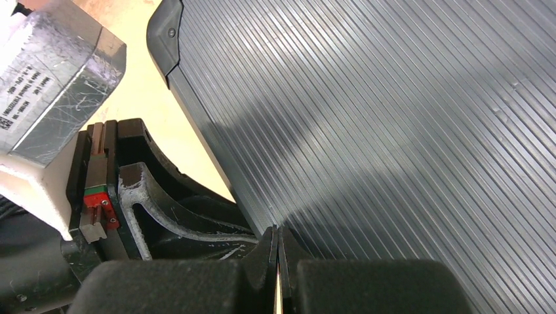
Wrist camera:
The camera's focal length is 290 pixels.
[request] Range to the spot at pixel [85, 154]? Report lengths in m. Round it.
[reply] 0.13 m
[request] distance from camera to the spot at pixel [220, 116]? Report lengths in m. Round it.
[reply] 0.17 m
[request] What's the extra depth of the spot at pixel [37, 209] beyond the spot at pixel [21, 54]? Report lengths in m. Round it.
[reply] 0.02 m
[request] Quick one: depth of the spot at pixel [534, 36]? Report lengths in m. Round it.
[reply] 0.10 m
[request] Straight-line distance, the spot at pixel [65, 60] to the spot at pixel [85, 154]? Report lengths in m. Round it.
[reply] 0.06 m
